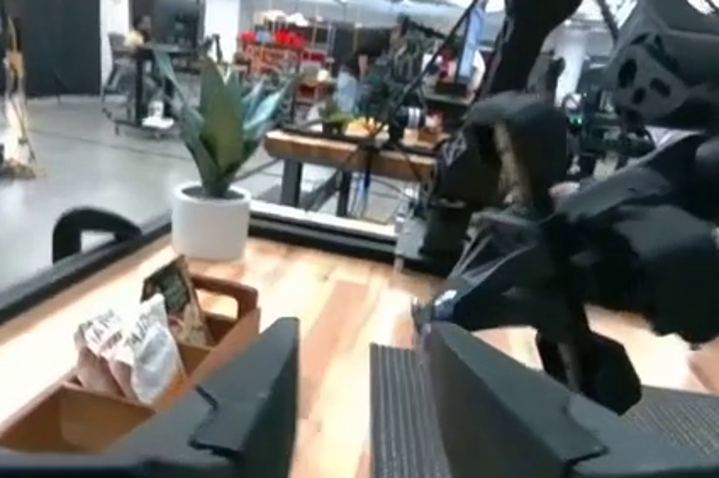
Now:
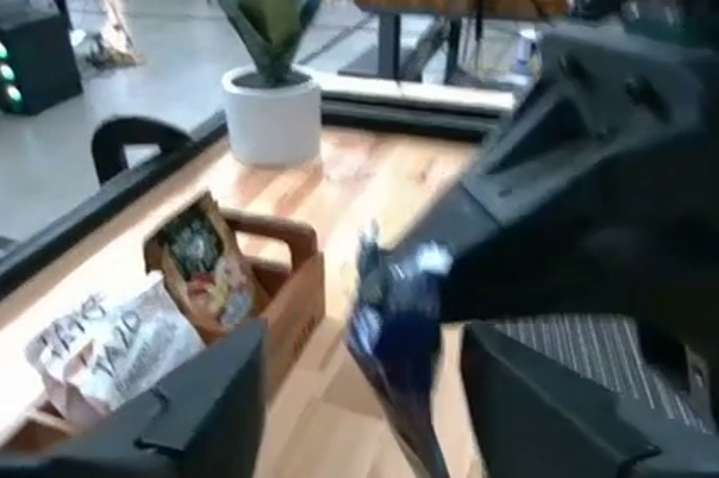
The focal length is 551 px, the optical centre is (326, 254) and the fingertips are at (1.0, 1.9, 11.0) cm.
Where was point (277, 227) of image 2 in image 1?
[231, 287]
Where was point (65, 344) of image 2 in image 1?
[96, 333]
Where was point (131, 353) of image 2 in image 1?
[143, 343]
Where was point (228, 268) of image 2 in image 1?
[192, 312]
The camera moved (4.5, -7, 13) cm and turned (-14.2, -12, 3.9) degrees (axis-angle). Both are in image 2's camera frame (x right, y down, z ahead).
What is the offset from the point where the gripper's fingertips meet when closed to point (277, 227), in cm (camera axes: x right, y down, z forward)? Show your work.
In image 1: (231, 287)
Lens distortion: small
Corrected for the turn = (231, 287) rotated by (14.2, 12, -3.9) degrees = (345, 152)
Shift in y = 152 - 227 = -75 px
Pixels from centre = 152 - 254 = -102 px
Depth = (focal length * move down - pixels from centre * move ahead) / shift = (551 * (-7) - (-102) * 13) / (-75) = (-3857 - (-1326)) / (-75) = -2531 / (-75) = 33.7 cm
Right of the camera = (x - centre x) * depth / focal length = (277 - 326) * 33.7 / 551 = -3.0 cm
Down from the camera = (y - centre y) * depth / focal length = (227 - 254) * 33.7 / 551 = -1.7 cm
From the fingertips = (right, down, depth) - fingertips = (-3.0, -1.7, 33.7) - (1.0, 1.9, 11.0) = (-4.0, -3.6, 22.7) cm
Between the fingers? no
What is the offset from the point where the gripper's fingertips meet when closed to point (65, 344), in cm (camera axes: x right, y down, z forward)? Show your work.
In image 1: (96, 333)
Lens distortion: small
Corrected for the turn = (96, 333) rotated by (14.2, 12, -3.9) degrees = (225, 205)
Shift in x = 225 - 65 = 160 px
Pixels from centre = 225 - 326 = -101 px
Depth = (focal length * move right - pixels from centre * move ahead) / shift = (551 * 4.5 - (-101) * 13) / 160 = (2479.5 - (-1313)) / 160 = 3792.5 / 160 = 23.7 cm
Right of the camera = (x - centre x) * depth / focal length = (65 - 326) * 23.7 / 551 = -11.2 cm
Down from the camera = (y - centre y) * depth / focal length = (344 - 254) * 23.7 / 551 = 3.9 cm
From the fingertips = (right, down, depth) - fingertips = (-11.2, 3.9, 23.7) - (1.0, 1.9, 11.0) = (-12.2, 2.0, 12.7) cm
Between the fingers? no
